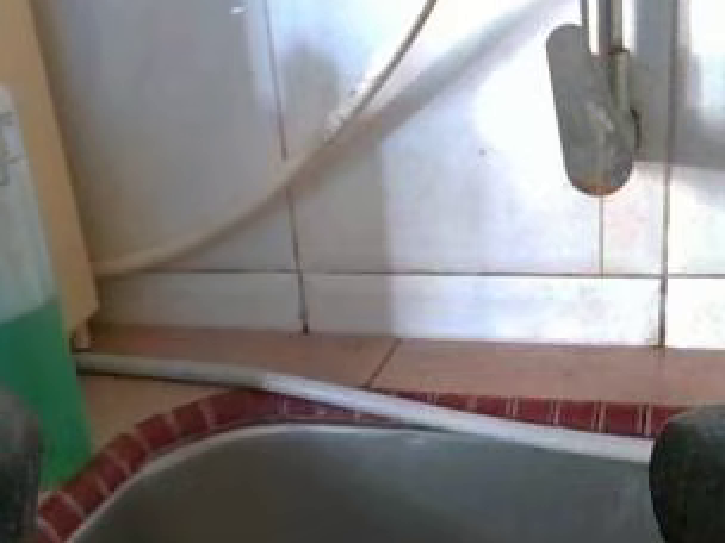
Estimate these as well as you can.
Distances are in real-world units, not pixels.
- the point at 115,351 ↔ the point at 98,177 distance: 10 centimeters
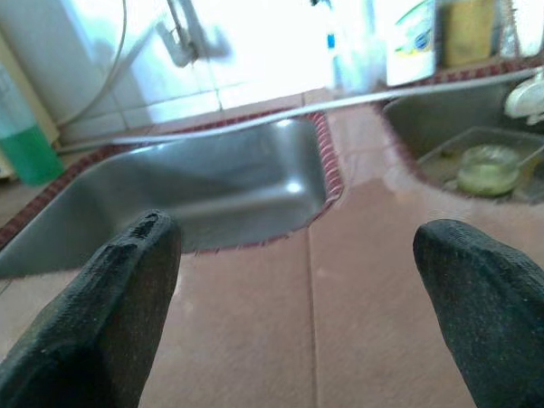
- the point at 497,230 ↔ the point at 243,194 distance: 44 centimeters
